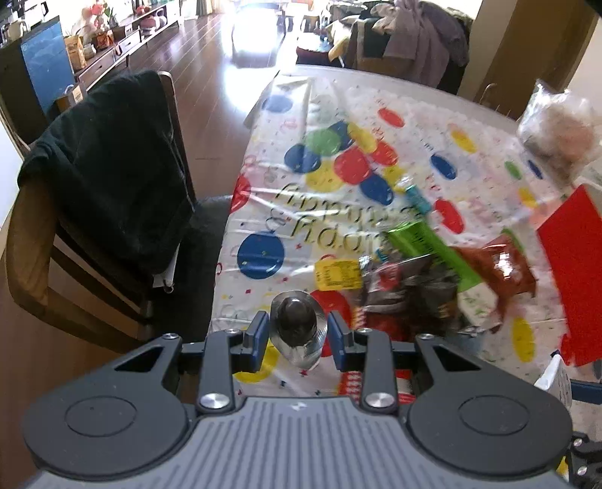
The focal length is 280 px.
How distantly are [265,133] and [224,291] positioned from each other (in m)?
0.200

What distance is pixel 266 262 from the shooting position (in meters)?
0.227

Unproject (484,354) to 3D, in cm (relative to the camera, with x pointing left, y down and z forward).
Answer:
(-16.9, 9.3, 20.0)

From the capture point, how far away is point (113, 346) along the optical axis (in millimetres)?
362

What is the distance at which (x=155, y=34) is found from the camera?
216.9 cm

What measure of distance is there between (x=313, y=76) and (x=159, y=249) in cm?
41.0

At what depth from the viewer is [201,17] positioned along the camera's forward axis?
10.000 feet

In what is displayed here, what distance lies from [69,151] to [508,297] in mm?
508

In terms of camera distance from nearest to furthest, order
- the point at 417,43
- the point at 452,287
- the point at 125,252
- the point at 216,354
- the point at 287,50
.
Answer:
the point at 216,354 → the point at 452,287 → the point at 125,252 → the point at 417,43 → the point at 287,50

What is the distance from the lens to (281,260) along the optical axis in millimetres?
230

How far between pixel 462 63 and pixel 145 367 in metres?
2.185

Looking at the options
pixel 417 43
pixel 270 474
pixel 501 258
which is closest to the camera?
pixel 270 474

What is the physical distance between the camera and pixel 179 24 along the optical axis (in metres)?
2.739

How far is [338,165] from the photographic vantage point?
29.5cm

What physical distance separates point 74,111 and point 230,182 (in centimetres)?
104.7

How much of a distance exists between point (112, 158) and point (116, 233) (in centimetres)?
11.2

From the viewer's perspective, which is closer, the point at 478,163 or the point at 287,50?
the point at 478,163

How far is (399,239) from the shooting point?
0.703 ft

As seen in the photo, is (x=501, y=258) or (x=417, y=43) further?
(x=417, y=43)

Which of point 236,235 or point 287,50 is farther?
point 287,50

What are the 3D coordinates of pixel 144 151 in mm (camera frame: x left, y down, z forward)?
(252, -164, 394)

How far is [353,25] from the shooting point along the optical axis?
1.405 meters

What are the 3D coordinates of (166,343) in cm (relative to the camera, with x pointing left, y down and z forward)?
(4.5, 3.2, 8.6)
